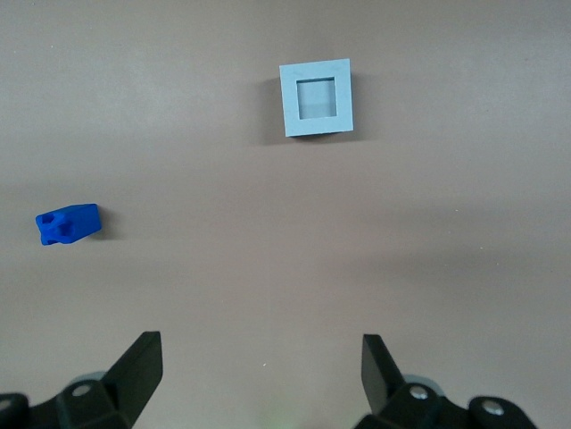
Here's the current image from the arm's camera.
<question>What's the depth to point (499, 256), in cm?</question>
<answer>56.3 centimeters.</answer>
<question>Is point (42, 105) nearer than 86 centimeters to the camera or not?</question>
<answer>Yes.</answer>
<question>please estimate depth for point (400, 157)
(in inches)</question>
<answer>21.2 inches.</answer>
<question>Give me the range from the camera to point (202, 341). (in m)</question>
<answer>0.612 meters.</answer>
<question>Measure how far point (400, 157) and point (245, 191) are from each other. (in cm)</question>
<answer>25.0 centimeters.</answer>
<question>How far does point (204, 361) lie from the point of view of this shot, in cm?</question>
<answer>61.9 centimeters.</answer>
